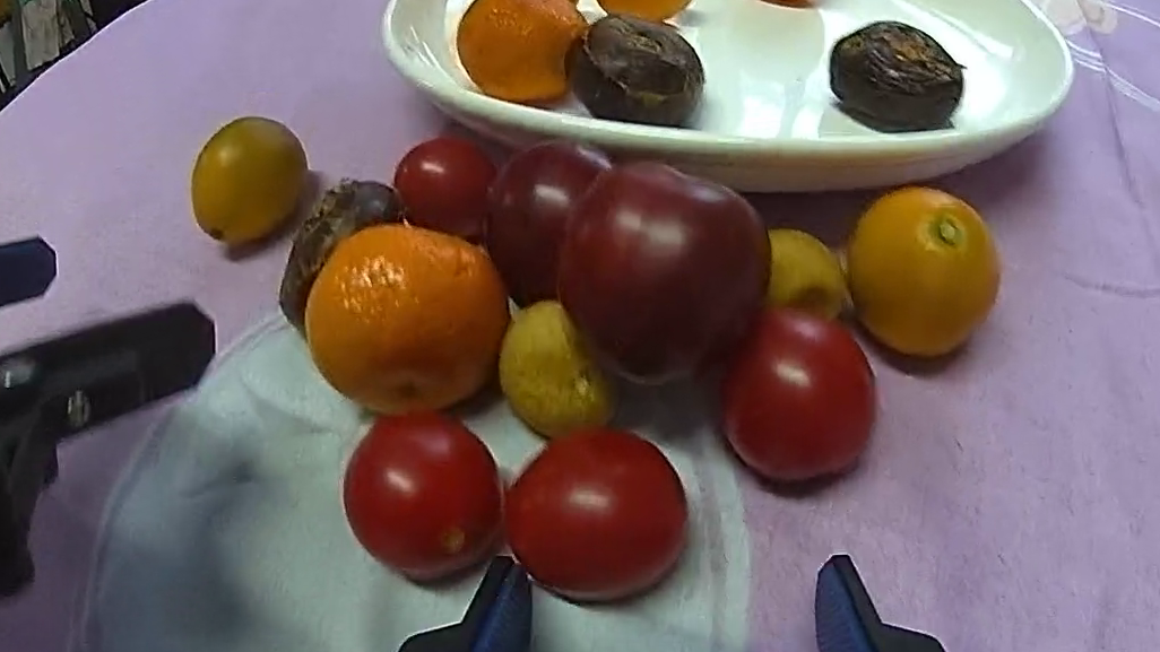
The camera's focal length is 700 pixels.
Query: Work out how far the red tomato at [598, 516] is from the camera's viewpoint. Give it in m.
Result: 0.112
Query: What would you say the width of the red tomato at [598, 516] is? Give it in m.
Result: 0.030
